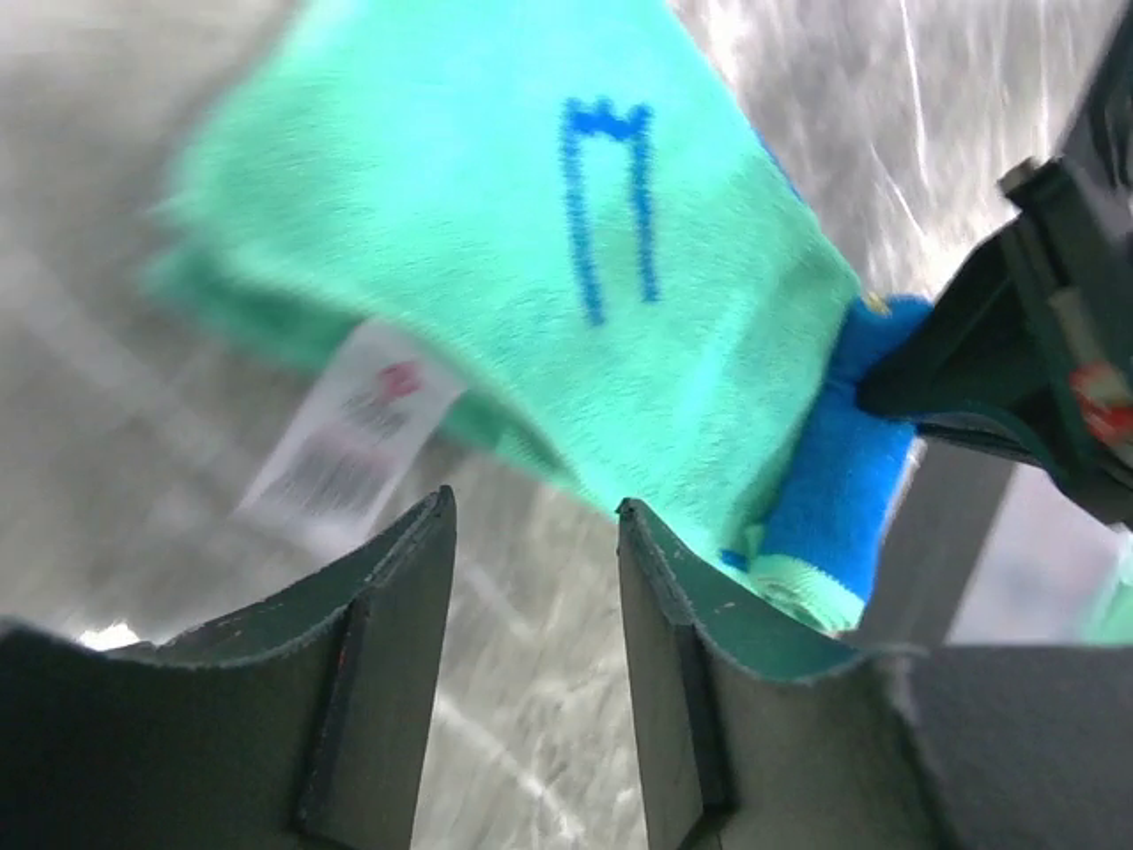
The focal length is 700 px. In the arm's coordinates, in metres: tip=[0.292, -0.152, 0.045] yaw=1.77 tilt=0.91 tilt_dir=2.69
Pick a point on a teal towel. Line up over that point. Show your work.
Teal towel: pixel (533, 185)
Spot straight below the gripper: (454, 475)
Gap right in the image ~ 0.023 m
Gap up in the image ~ 0.073 m
Image right, in the arm's axes = (cos(yaw), sin(yaw)) = (cos(1.77), sin(1.77)) = (-0.198, 0.980)
Image up, in the arm's axes = (-sin(yaw), cos(yaw)) = (-0.980, -0.198)
Move = gap right * image right + gap up * image up = 0.023 * (-0.198, 0.980) + 0.073 * (-0.980, -0.198) = (-0.076, 0.008) m
New position = tip + move = (0.292, -0.152) + (-0.076, 0.008) = (0.216, -0.144) m
Length of the move = sqrt((-0.076)**2 + 0.008**2) = 0.076 m
Lined up before the move (within 0.02 m)? 0.076 >= 0.02, so no
